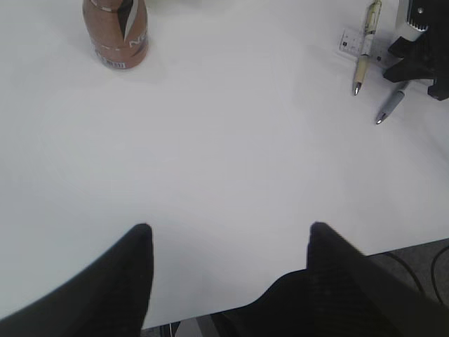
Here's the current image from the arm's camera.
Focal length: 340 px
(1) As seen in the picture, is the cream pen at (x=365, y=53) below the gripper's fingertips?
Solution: No
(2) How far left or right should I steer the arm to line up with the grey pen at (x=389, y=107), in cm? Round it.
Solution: Right: 21cm
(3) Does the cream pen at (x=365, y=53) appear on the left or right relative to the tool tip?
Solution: Right
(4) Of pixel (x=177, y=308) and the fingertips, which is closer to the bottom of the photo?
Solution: Pixel (x=177, y=308)
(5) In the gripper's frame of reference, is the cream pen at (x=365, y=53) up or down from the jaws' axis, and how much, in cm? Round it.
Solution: Up: 4cm
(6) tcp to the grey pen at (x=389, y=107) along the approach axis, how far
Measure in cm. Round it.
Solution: About 35cm
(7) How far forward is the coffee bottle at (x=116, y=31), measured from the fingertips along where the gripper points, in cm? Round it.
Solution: About 23cm
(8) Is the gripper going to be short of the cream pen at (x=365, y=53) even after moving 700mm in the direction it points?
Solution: No
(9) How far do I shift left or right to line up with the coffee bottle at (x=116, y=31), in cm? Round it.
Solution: Left: 10cm
